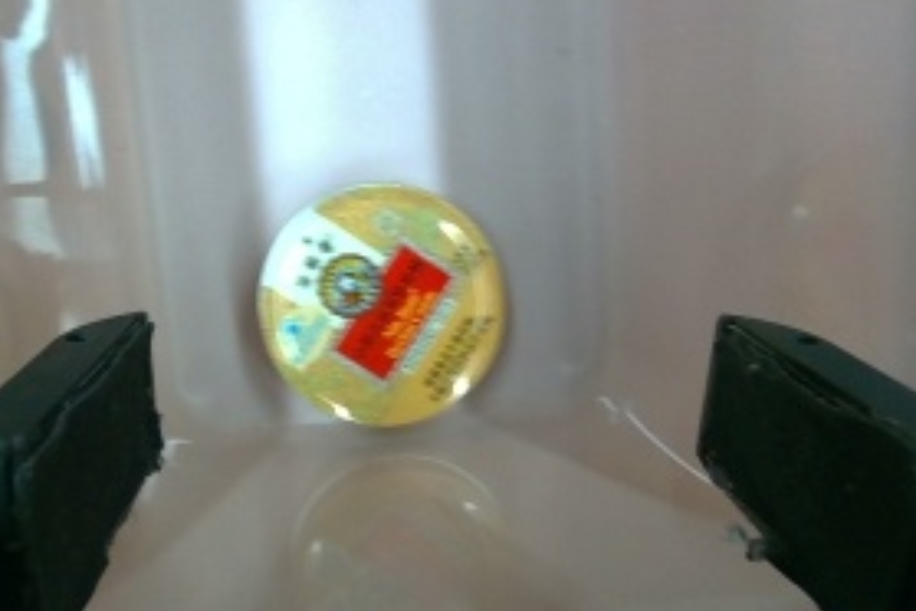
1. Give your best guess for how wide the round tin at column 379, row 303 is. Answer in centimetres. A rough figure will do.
7 centimetres
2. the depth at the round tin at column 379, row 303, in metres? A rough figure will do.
0.20 metres
